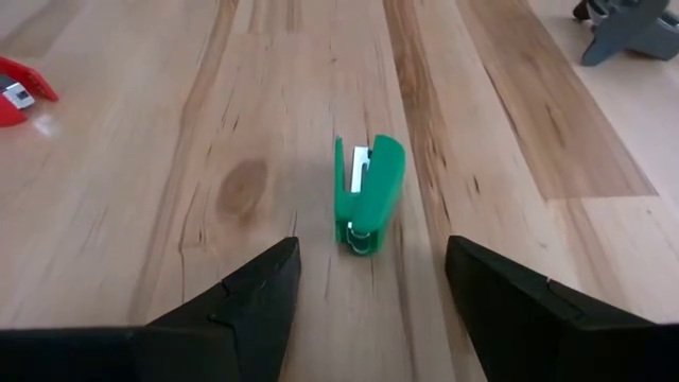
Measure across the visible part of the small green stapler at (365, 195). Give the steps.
Real size ≈ 2.0 cm
Edge pixels: (334, 195), (400, 195)
Apparent size = 400 − 334 = 66 px
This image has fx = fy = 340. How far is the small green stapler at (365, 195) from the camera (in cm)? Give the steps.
Depth = focal length × real size ÷ apparent size = 340 × 2.0 ÷ 66 = 10.3 cm
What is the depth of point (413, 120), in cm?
14.3
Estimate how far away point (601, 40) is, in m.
0.16
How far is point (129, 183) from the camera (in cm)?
12.5
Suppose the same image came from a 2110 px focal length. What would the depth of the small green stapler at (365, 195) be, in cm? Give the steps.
Depth = focal length × real size ÷ apparent size = 2110 × 2.0 ÷ 66 = 63.9 cm
